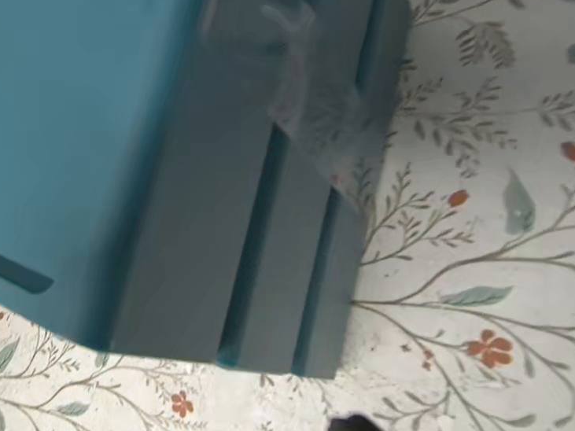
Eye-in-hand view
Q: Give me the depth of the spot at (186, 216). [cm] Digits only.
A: 14.1
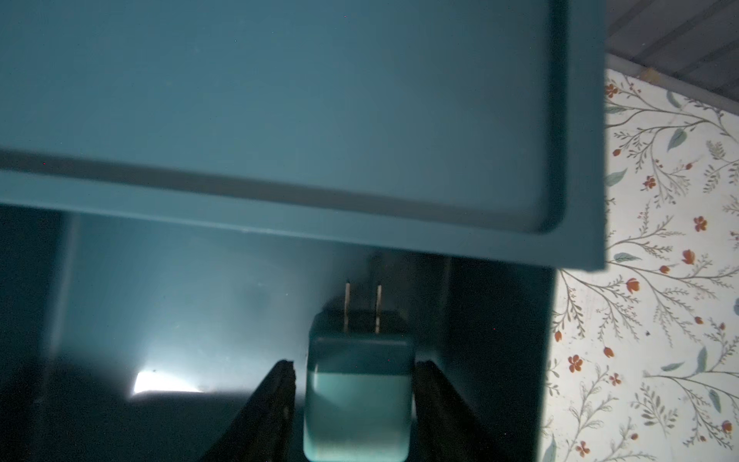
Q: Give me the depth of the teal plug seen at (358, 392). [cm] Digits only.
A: 8.8
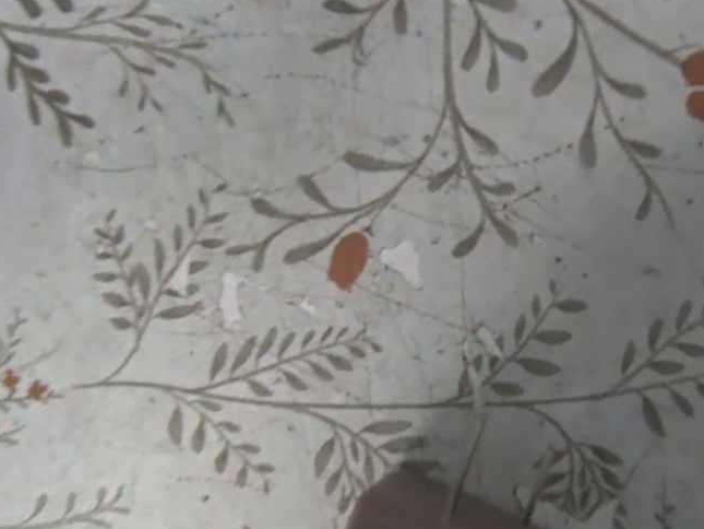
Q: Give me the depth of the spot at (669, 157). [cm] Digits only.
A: 13.1
